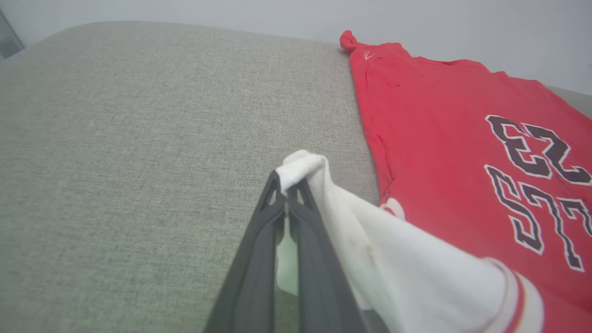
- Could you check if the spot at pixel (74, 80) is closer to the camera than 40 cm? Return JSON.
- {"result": true}
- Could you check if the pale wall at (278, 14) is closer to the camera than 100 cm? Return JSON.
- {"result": true}
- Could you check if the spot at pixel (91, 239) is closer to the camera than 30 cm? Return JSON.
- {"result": true}
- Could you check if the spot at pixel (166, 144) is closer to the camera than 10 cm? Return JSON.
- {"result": false}
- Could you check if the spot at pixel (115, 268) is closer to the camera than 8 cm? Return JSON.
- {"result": false}
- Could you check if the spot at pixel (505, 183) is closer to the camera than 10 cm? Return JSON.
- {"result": false}
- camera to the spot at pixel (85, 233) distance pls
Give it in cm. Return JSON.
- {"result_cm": 12.2}
